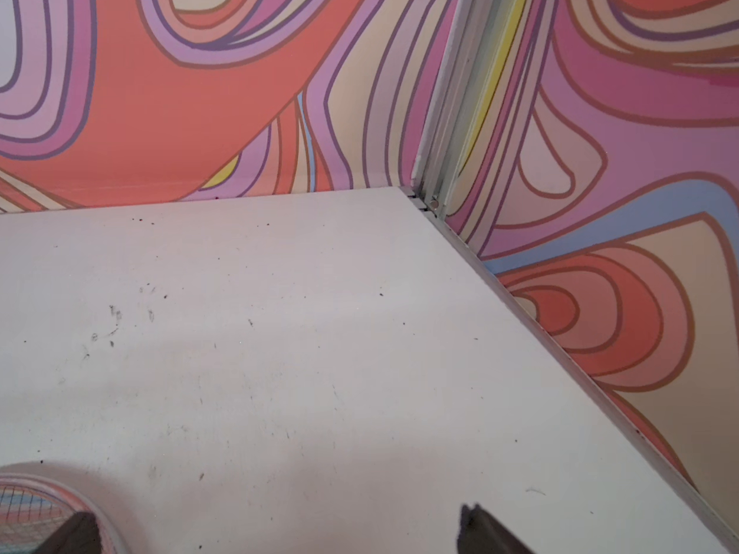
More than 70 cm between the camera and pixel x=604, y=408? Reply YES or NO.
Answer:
NO.
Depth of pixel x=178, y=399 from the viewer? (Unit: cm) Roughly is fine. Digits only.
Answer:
22
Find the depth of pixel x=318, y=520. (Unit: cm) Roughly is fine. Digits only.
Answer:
19
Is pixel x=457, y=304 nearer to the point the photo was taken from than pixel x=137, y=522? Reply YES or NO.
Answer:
NO.
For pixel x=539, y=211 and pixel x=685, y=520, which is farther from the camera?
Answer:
pixel x=539, y=211
